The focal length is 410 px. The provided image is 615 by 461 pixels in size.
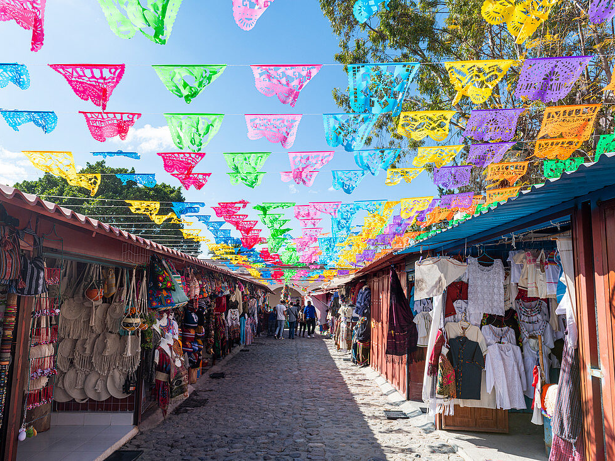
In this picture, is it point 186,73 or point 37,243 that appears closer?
point 37,243

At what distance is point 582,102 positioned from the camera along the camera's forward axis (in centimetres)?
1012

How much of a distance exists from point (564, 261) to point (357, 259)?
1292 cm

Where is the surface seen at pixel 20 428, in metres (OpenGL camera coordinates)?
(-3.18, -2.20, -4.49)

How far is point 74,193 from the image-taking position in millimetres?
19194

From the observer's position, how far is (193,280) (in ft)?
29.4

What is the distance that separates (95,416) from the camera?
6352 mm

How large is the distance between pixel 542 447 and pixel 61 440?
21.7 ft

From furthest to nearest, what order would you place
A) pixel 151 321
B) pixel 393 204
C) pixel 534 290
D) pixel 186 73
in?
pixel 393 204
pixel 151 321
pixel 534 290
pixel 186 73

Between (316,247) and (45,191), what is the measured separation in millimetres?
13950

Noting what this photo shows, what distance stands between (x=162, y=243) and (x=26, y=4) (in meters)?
18.8

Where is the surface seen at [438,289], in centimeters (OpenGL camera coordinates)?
(189, -86, -606)

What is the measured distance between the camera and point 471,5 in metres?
10.9

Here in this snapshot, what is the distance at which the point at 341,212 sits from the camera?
9929mm

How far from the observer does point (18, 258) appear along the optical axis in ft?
11.9

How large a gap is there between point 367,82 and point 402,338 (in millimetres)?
5191

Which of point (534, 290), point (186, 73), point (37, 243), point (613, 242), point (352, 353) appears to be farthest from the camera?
point (352, 353)

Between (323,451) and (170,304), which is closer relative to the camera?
(323,451)

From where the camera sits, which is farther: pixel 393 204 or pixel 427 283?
pixel 393 204

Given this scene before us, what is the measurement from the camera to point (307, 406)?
26.6 ft

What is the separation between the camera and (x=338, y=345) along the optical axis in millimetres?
18302

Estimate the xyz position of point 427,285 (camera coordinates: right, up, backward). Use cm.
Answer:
(177, -82, -616)

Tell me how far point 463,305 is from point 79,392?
19.9 feet
